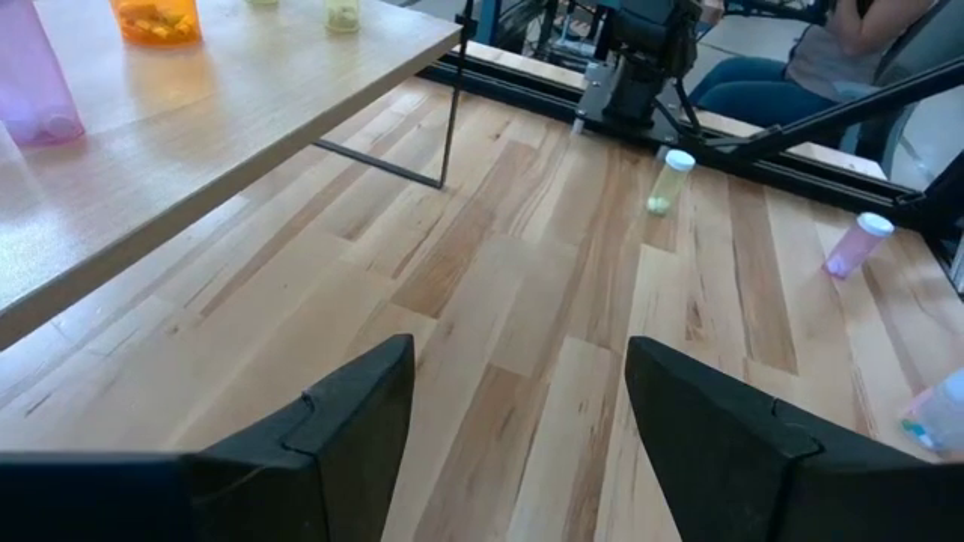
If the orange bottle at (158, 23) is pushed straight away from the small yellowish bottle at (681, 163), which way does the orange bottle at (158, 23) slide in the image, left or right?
left

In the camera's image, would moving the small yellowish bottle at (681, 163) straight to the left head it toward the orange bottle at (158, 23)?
yes

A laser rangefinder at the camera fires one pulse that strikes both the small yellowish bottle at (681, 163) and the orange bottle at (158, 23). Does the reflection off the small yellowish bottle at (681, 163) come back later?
yes

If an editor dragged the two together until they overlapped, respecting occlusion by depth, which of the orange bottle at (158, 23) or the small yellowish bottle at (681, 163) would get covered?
the small yellowish bottle

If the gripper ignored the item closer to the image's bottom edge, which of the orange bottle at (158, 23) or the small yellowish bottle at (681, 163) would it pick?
the orange bottle

